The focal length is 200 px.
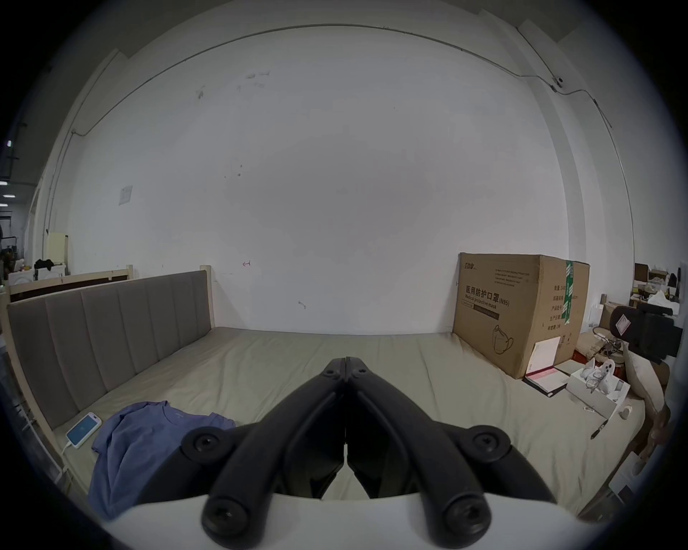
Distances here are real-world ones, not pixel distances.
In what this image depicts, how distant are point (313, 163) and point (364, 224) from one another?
46.9 centimetres

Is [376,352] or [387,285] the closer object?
[376,352]

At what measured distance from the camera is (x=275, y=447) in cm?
4.4

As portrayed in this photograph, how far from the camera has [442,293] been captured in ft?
3.75

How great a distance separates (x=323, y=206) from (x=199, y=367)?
0.99 meters

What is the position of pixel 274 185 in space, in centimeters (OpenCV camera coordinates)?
(-40.1, -51.9, 105.6)

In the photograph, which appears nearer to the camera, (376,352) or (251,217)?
(376,352)

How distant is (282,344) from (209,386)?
451 millimetres

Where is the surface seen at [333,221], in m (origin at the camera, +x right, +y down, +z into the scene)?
(-0.058, -0.300, 1.087)

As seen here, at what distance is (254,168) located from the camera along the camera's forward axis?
1.04 m

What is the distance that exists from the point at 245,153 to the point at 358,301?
1147 mm

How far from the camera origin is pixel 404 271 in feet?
3.69

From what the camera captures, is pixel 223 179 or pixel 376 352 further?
pixel 223 179

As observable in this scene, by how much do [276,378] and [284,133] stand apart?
1310 mm

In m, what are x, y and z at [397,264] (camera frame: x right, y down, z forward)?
(0.300, -0.063, 1.120)

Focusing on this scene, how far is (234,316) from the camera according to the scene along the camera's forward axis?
111.8 centimetres

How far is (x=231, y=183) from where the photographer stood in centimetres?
104.2

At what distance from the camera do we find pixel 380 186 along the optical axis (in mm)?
1076

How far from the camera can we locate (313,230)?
3.569ft

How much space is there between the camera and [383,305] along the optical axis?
3.728 ft

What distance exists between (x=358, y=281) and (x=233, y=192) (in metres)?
0.92
